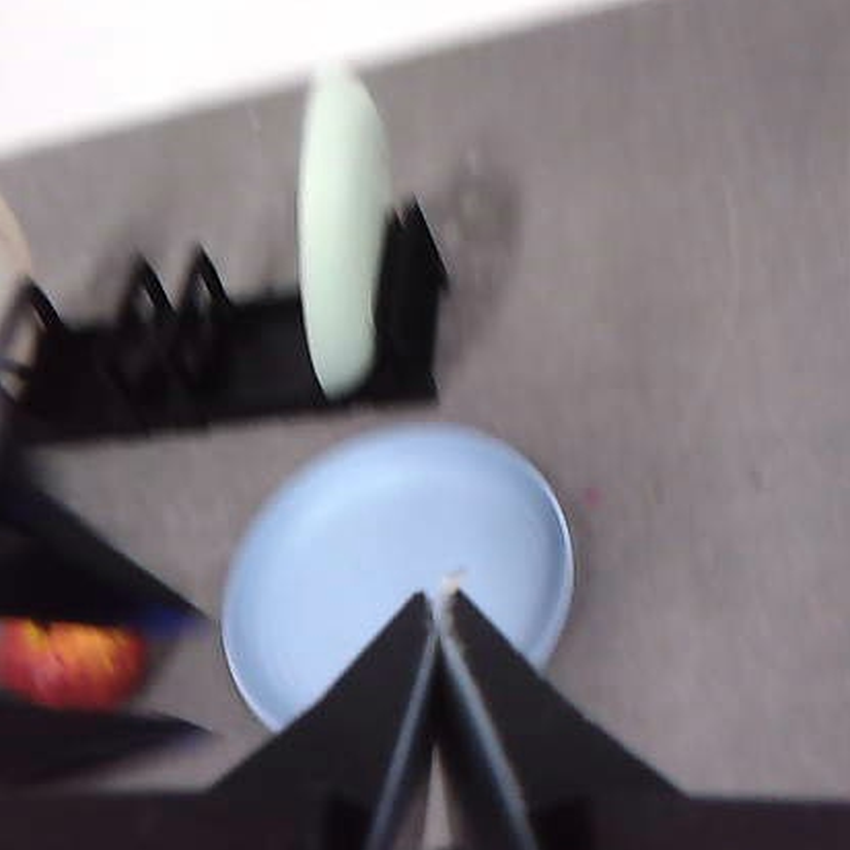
Figure out the distance from the fingertips to the blue plate at pixel column 410, row 509.
a. 19.3 cm b. 42.2 cm c. 92.3 cm
Answer: b
Figure out the distance from the fingertips to the apple at pixel column 66, row 665.
a. 42.2 cm b. 29.3 cm
Answer: a
